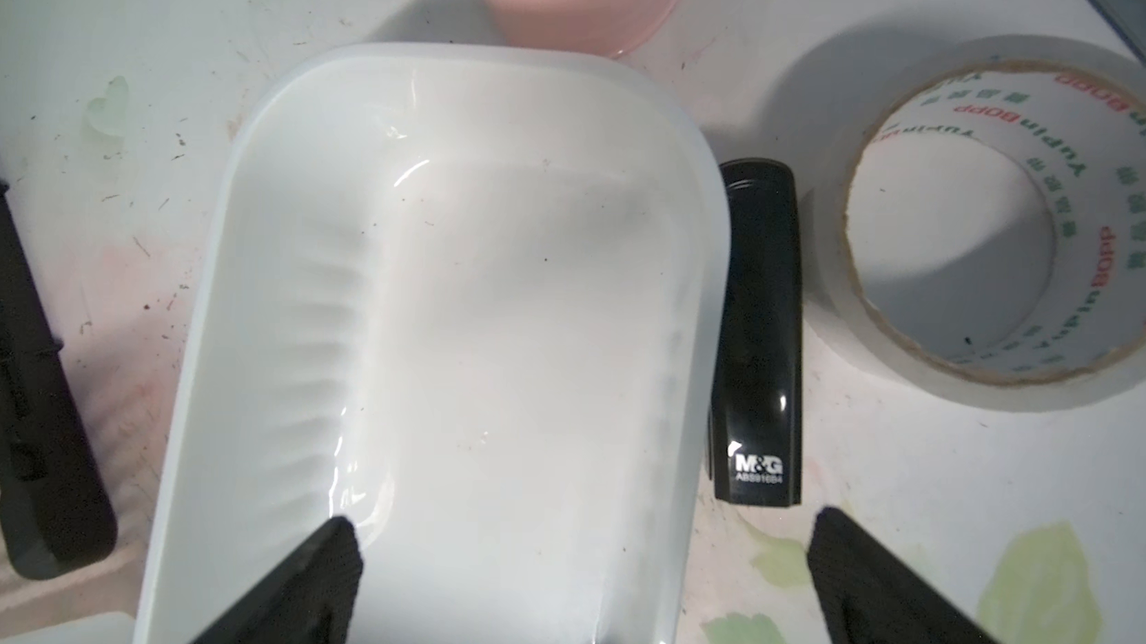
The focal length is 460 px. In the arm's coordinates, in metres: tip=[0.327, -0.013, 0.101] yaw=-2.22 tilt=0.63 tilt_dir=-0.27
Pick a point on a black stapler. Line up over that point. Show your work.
Black stapler: at (756, 339)
Going straight down, the gripper lands at: (634, 437)
Error right in the image ≈ 0.041 m
Error up in the image ≈ 0.036 m
Image right, in the arm's axes = (cos(yaw), sin(yaw)) = (cos(-2.22), sin(-2.22)) = (-0.605, -0.797)
Image up, in the arm's axes = (-sin(yaw), cos(yaw)) = (0.797, -0.605)
Move = error right * image right + error up * image up = 0.041 * (-0.605, -0.797) + 0.036 * (0.797, -0.605) = (0.004, -0.054) m
Target = tip + move = (0.327, -0.013) + (0.004, -0.054) = (0.331, -0.067) m
Distance to move = sqrt(0.004^2 + (-0.054)^2) = 0.054 m
Lined up already (within 0.02 m)? 0.054 >= 0.02, so no
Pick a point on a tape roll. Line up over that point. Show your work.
Tape roll: at (1021, 225)
Going straight down, the gripper lands at: (634, 437)
Error right in the image ≈ 0.127 m
Error up in the image ≈ 0.070 m
Image right, in the arm's axes = (cos(yaw), sin(yaw)) = (cos(-2.22), sin(-2.22)) = (-0.605, -0.797)
Image up, in the arm's axes = (-sin(yaw), cos(yaw)) = (0.797, -0.605)
Move = error right * image right + error up * image up = 0.127 * (-0.605, -0.797) + 0.070 * (0.797, -0.605) = (-0.021, -0.144) m
Target = tip + move = (0.327, -0.013) + (-0.021, -0.144) = (0.306, -0.157) m
Distance to move = sqrt((-0.021)^2 + (-0.144)^2) = 0.146 m
Lined up already (within 0.02 m)? 0.146 >= 0.02, so no
